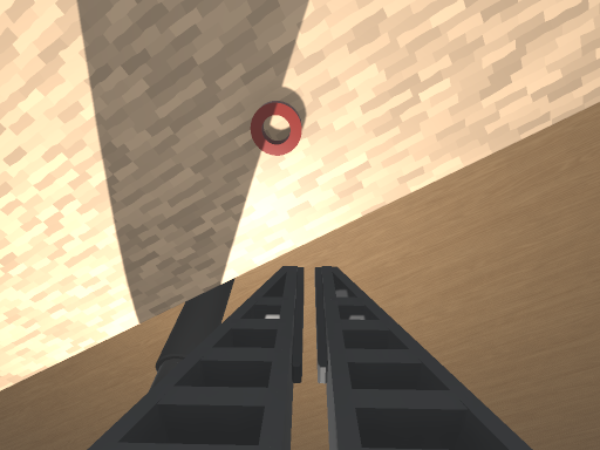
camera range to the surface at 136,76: 32 centimetres
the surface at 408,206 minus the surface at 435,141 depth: 73 centimetres
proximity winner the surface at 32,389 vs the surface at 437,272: The surface at 437,272
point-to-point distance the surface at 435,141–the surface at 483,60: 9 centimetres
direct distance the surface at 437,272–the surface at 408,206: 35 centimetres
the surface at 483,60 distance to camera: 31 centimetres
